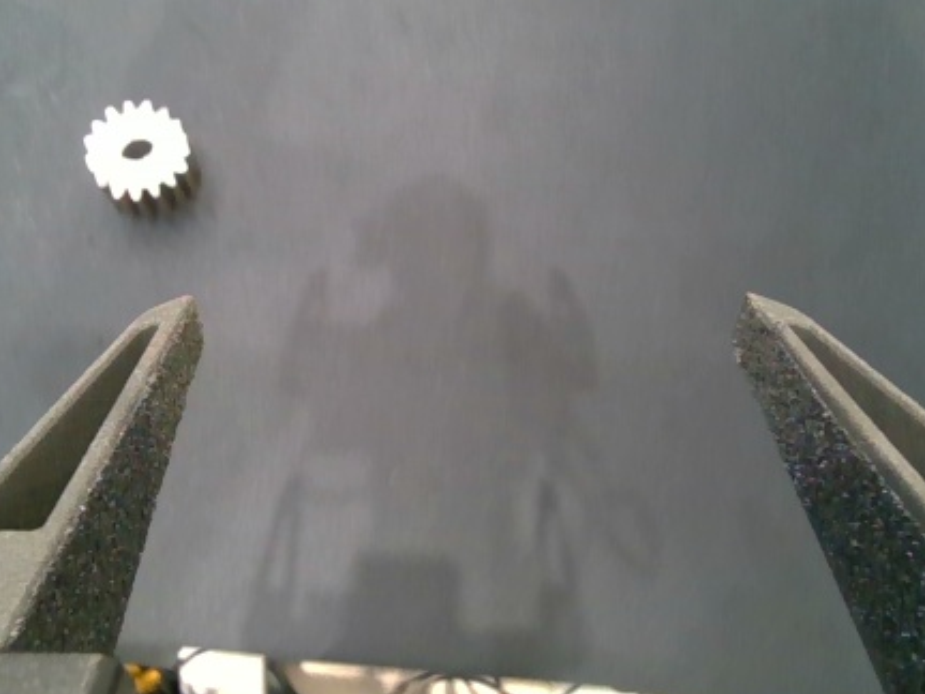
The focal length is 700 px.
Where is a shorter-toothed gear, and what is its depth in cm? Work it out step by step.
Position in the image: (140, 157)
Opposite edges: (122, 108), (156, 210)
Span in pixels = sqrt((156 - 122)^2 + (210 - 108)^2) = 108 px
Real span: about 4.4 cm
Depth = focal length * real span / span in pixels = 700 * 4.4 / 108 = 28.5 cm
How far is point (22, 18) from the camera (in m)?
0.329
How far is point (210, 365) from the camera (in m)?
0.292
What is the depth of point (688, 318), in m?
0.307
